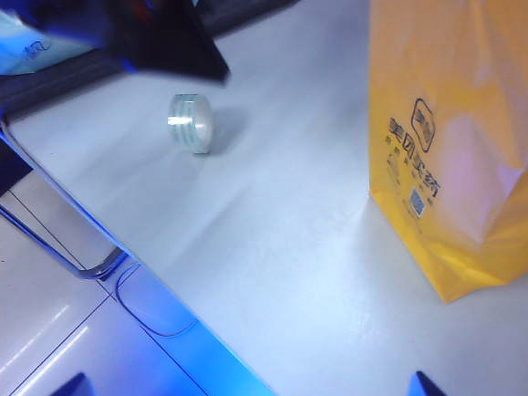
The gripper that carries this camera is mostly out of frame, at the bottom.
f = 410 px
Check the distance from my fingertips to the bag seen at <473, 81>.
[a] 23.9 centimeters [b] 11.4 centimeters [c] 7.9 centimeters [d] 16.5 centimeters
Answer: b
